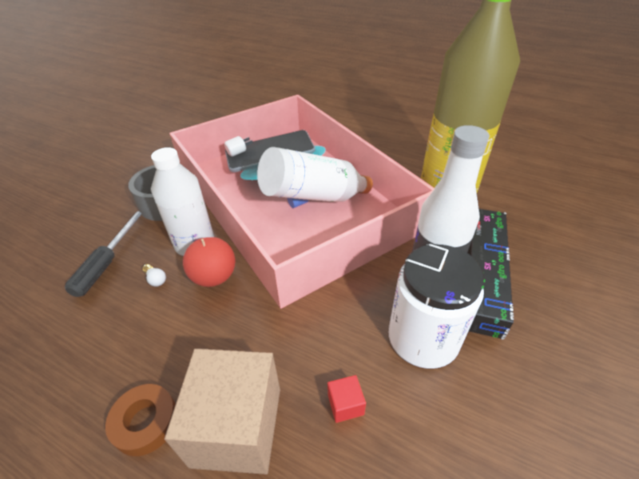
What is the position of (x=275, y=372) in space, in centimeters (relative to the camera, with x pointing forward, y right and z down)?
(38.8, -4.4, 13.2)

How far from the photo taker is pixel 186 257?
498mm

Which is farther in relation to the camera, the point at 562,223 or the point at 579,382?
the point at 562,223

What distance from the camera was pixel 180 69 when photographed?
1.080m

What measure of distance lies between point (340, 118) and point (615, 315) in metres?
0.610

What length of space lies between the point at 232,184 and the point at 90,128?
0.403 m

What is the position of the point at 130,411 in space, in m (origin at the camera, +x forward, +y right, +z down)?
(0.401, -0.194, 0.176)

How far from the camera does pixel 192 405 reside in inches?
13.18

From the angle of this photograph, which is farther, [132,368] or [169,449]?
[132,368]

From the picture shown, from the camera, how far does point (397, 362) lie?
0.446 metres

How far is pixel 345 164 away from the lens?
592 mm

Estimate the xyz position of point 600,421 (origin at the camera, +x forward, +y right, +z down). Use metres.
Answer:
(0.395, 0.283, 0.184)

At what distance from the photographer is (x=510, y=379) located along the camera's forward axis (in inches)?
16.86

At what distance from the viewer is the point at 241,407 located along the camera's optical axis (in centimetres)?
33.3

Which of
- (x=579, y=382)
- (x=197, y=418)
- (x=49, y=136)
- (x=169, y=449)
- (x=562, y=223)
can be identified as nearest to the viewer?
(x=197, y=418)

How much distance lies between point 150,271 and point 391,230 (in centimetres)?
33.0

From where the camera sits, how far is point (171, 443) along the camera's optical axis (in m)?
0.323

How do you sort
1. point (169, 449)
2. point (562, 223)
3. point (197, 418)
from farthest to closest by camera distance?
point (562, 223)
point (169, 449)
point (197, 418)

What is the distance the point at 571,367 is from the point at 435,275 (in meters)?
0.210

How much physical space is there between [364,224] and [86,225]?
446mm

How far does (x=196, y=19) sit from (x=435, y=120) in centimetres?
123.5

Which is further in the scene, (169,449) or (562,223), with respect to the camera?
(562,223)

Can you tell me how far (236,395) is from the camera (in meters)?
0.340
